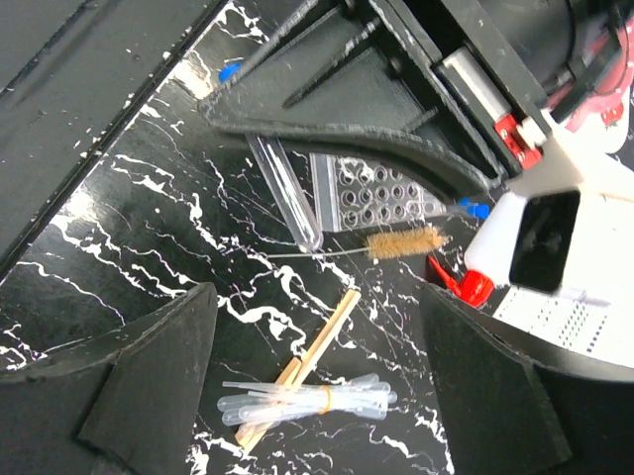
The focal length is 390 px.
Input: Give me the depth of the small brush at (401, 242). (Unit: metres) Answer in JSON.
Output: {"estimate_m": 0.400}
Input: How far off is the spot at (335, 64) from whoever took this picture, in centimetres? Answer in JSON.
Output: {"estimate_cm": 14.9}
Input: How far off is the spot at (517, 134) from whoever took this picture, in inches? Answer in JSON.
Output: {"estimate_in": 5.3}
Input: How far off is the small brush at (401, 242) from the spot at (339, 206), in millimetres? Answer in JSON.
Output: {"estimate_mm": 78}
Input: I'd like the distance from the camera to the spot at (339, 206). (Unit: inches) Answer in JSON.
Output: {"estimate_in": 14.8}
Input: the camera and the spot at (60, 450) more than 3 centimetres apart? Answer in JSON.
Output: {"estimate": true}
